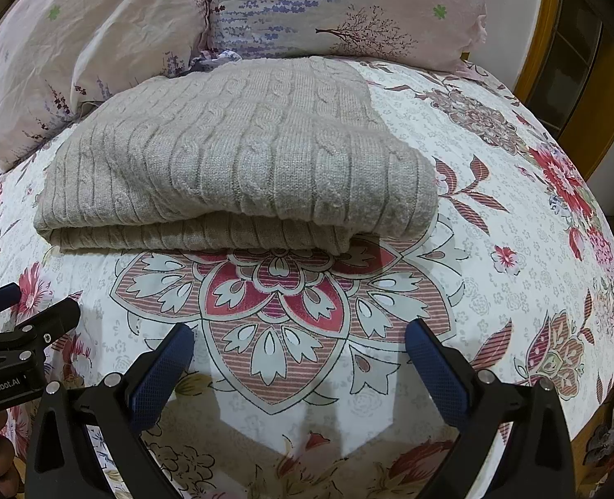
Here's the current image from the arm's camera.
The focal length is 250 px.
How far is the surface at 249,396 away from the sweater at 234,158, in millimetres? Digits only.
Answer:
95
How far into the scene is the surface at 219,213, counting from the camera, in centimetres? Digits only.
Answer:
11.4
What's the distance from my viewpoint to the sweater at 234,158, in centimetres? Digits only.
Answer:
8.5
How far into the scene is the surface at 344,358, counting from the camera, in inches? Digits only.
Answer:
3.9
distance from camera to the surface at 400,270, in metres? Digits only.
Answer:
0.117
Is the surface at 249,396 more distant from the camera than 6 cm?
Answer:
Yes.
